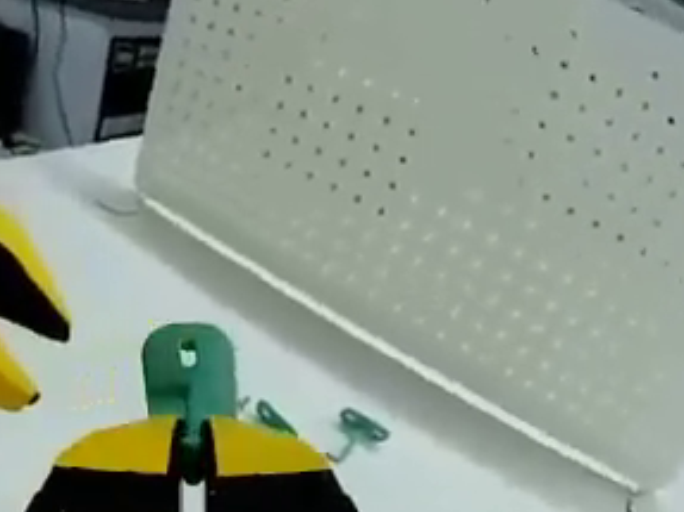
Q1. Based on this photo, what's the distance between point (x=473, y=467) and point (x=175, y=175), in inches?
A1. ~17.2 in

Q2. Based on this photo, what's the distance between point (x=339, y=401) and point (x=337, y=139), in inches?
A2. ~9.1 in

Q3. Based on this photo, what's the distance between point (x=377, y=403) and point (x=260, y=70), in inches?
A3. ~12.9 in

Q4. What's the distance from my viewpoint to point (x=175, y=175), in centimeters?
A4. 54.3 cm, roughly.

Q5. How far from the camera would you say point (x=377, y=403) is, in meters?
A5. 0.432 m from the camera.

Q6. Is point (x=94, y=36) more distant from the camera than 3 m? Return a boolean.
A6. false

